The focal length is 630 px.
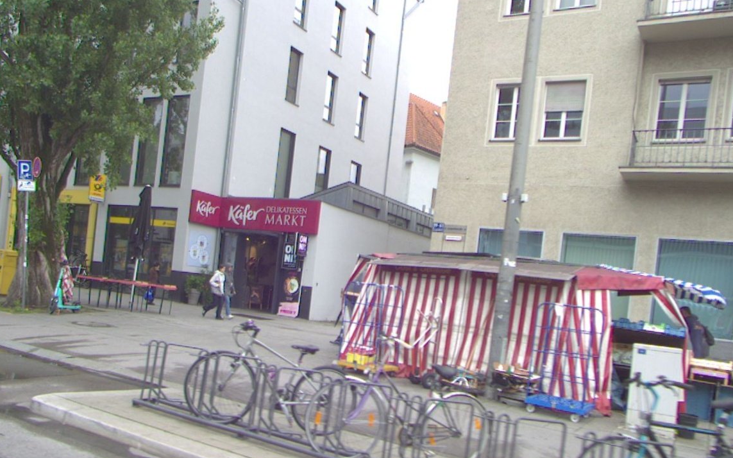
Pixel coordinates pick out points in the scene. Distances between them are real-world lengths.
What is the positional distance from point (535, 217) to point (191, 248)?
1287cm

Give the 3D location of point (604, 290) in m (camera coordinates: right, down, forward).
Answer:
(3.68, 0.94, 9.96)

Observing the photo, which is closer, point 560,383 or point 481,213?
point 560,383

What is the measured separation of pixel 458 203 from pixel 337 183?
12786 mm

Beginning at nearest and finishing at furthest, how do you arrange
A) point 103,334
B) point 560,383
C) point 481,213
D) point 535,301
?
1. point 560,383
2. point 535,301
3. point 103,334
4. point 481,213

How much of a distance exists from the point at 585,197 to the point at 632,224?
5.00ft

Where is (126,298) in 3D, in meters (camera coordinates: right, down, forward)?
(-8.91, 2.47, 22.90)

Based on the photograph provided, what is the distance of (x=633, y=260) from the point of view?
60.4 ft

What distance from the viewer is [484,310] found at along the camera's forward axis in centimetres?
1060

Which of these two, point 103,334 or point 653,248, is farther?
point 653,248

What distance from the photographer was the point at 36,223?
15.1 meters

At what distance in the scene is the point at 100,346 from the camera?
1020cm

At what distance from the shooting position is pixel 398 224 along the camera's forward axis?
32.8 meters

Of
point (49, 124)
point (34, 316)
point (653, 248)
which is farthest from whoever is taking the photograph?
point (653, 248)

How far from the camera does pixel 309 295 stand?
76.7 feet

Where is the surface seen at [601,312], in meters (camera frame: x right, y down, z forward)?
(3.62, 1.25, 9.87)

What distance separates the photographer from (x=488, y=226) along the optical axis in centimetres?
2057

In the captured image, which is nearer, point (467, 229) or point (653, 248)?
point (653, 248)

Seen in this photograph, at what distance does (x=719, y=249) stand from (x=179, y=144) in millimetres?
20567

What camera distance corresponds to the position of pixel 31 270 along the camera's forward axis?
15184mm

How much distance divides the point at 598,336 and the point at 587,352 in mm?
294

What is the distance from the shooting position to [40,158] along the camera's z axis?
15.3 metres

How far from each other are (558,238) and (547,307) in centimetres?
990
